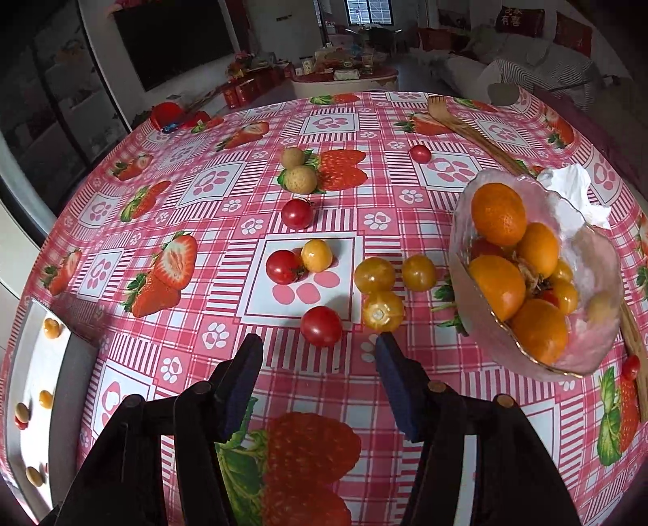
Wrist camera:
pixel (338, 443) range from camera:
0.10 m
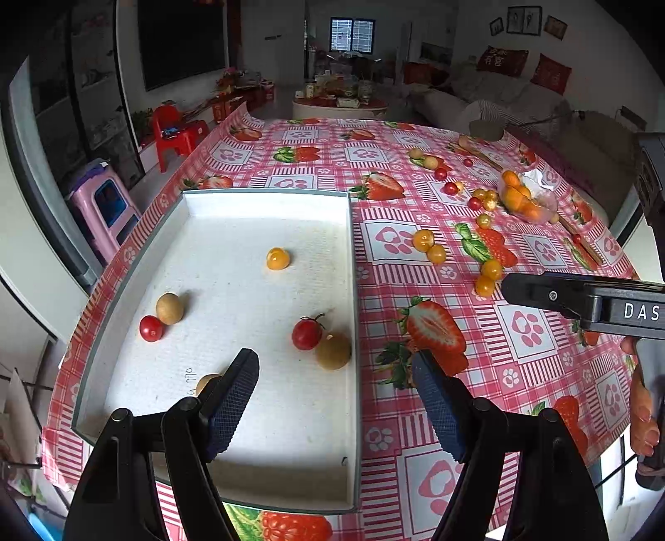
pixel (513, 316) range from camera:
0.22 m
